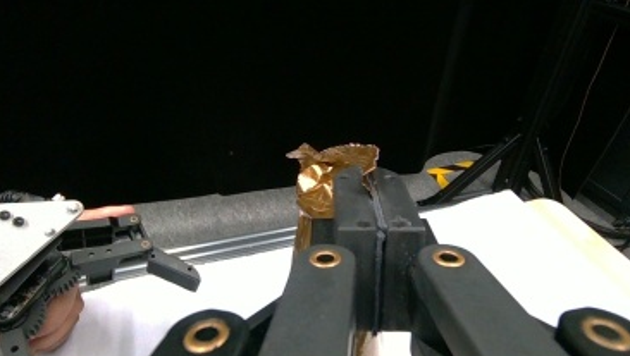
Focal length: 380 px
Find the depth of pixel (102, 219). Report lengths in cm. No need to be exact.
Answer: 27
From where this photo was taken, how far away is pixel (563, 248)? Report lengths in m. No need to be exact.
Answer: 0.39
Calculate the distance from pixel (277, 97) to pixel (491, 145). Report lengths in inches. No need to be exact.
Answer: 35
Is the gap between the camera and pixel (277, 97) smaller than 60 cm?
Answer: Nope
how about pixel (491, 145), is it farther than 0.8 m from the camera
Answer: Yep
